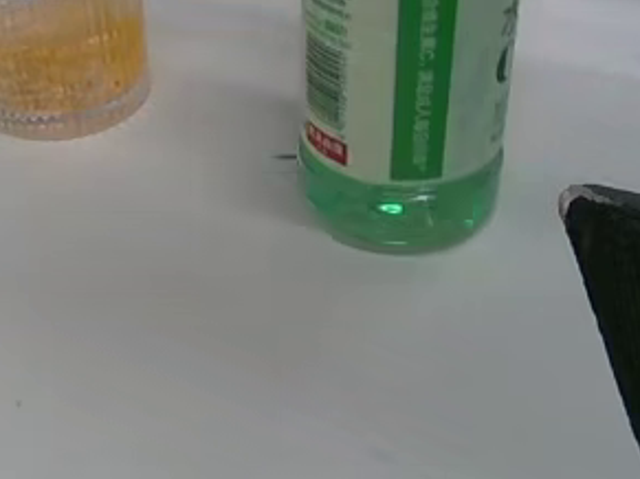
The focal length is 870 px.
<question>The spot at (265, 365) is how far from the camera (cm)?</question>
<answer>23.1 cm.</answer>
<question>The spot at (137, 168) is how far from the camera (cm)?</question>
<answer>29.5 cm.</answer>
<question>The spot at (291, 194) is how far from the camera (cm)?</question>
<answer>28.4 cm.</answer>
